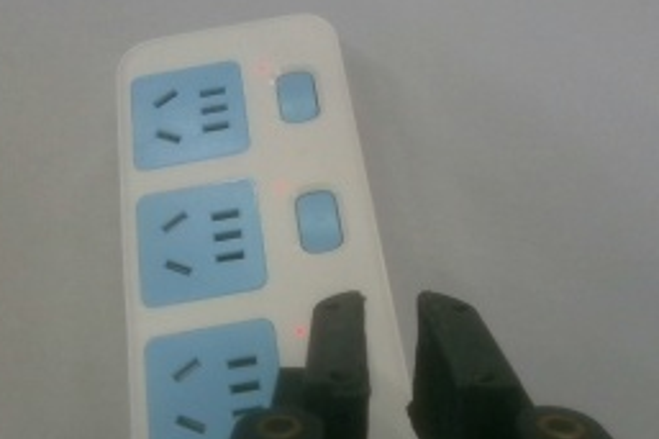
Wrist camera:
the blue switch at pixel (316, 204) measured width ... 0.4 inches
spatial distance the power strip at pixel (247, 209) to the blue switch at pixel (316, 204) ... 0.8 inches
